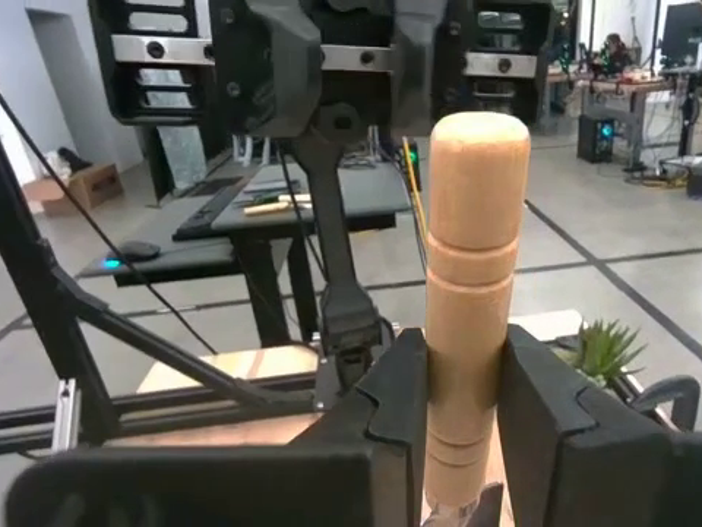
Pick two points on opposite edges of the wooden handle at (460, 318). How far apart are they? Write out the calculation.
Real size ≈ 1.6 cm
Edges: (425, 317), (507, 321)
Apparent size = √((507 - 425)² + (321 - 317)²) = 82 px
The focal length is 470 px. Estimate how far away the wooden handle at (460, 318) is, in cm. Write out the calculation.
Depth = focal length · real size / apparent size = 470 · 1.6 / 82 = 9.2 cm
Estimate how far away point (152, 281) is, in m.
1.093
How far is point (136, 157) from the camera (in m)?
5.860
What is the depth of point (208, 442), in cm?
64.1
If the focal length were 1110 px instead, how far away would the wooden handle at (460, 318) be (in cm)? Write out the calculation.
Depth = focal length · real size / apparent size = 1110 · 1.6 / 82 = 21.7 cm
